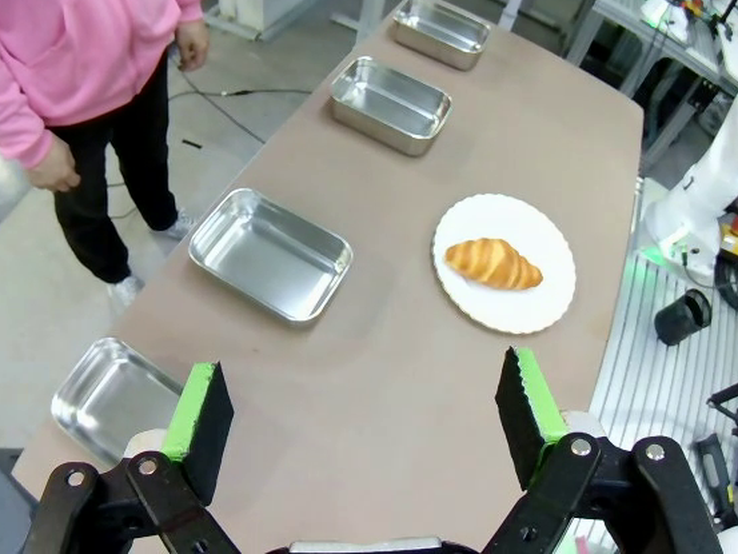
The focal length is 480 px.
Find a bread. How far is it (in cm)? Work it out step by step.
Pixel: (489, 260)
Endpoints: (494, 239), (494, 287)
Size in pixels = 287 - 239 = 48 px
Actual size ≈ 6.6 cm
Distance = focal length · actual size / size in pixels = 480 · 6.6 / 48 = 66.0 cm
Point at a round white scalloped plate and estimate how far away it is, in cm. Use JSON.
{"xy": [509, 219], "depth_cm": 69.9}
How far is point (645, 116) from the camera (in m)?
2.161
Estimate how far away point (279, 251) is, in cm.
64.5
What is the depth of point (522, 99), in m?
0.861
